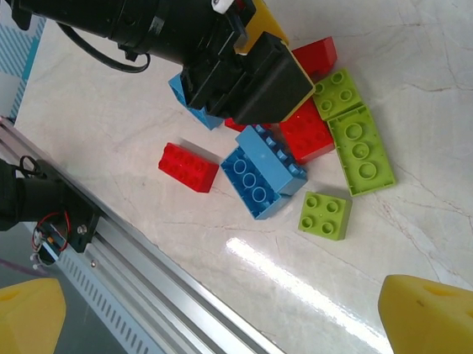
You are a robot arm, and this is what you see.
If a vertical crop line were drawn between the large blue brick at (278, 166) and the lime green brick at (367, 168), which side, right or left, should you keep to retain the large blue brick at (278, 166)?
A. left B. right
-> A
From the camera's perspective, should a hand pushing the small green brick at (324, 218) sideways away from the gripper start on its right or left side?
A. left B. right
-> A
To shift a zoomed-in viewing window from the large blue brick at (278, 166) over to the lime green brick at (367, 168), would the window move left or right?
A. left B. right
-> B
